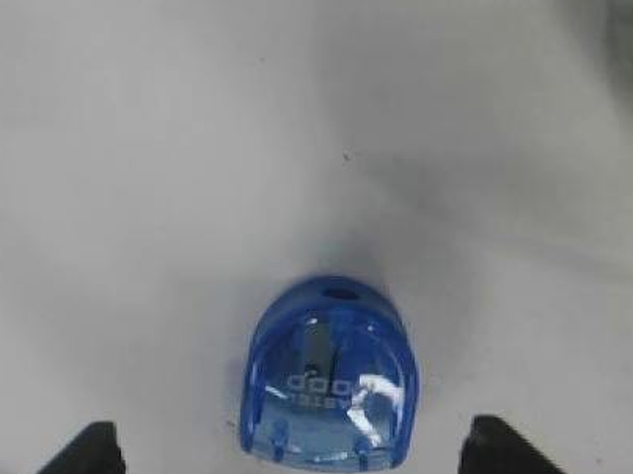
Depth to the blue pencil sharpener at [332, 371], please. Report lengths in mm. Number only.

157

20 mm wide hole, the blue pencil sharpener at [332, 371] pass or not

no

